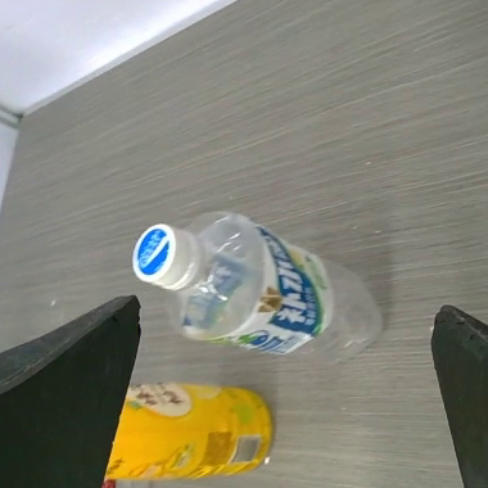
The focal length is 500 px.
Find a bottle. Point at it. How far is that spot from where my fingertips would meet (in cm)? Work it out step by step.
Where the fingertips would meet: at (282, 312), depth ≈ 14.9 cm
Bottle: at (248, 289), depth ≈ 26.4 cm
Ahead = object depth − fingertip depth = 26.4 − 14.9 = 11.5 cm
Right of the fingertips ≈ -2.0 cm
Down from the fingertips ≈ 0.2 cm
Distance = √(ahead² + right² + down²) = √(11.5² + (-2.0)² + 0.2²) = 11.7 cm
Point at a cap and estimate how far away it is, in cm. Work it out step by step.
Location: (166, 252)
Edge pixels: (157, 285), (174, 229)
Span in pixels = √((174 − 157)² + (285 − 229)²) = 59 px
Actual span ≈ 2.9 cm
Depth = focal length × actual span / span in pixels = 500 × 2.9 / 59 = 24.6 cm
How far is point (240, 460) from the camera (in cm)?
38.3
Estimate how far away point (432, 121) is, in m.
0.41
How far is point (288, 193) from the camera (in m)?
0.47
